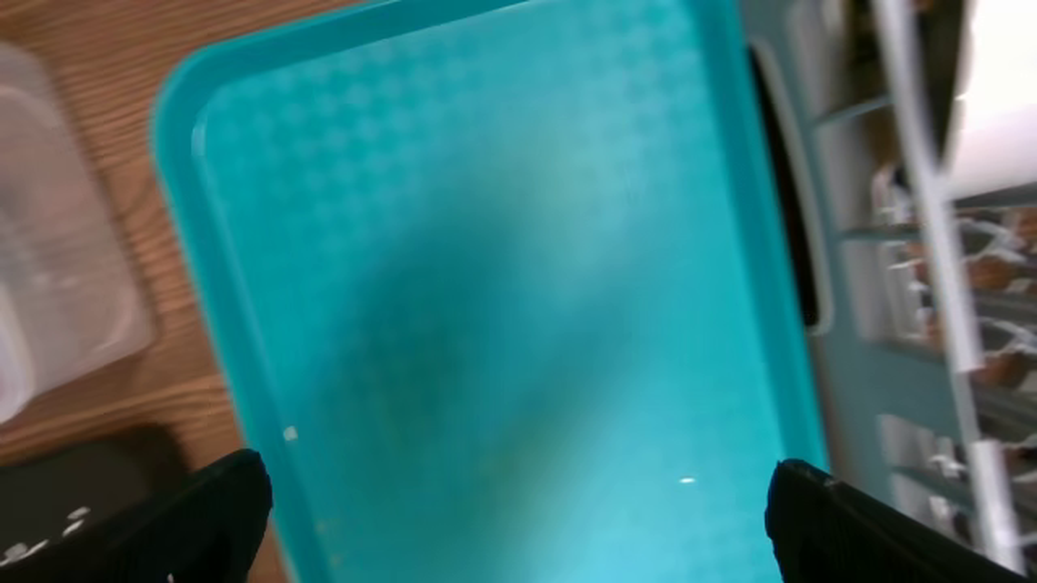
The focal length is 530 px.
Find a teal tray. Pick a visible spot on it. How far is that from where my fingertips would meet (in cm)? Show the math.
Where the fingertips would meet: pixel (514, 479), depth ~ 9.5 cm
Teal tray: pixel (473, 203), depth ~ 28.3 cm
Forward = object depth - fingertip depth = 28.3 - 9.5 = 18.8 cm
Right of the fingertips ~ -2.4 cm
Down from the fingertips ~ -8.2 cm
Straight-line distance = sqrt(forward**2 + right**2 + down**2) = sqrt(18.8**2 + (-2.4)**2 + (-8.2)**2) = 20.7 cm
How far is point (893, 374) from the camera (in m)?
0.231
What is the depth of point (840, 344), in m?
0.259
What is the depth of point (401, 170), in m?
0.281
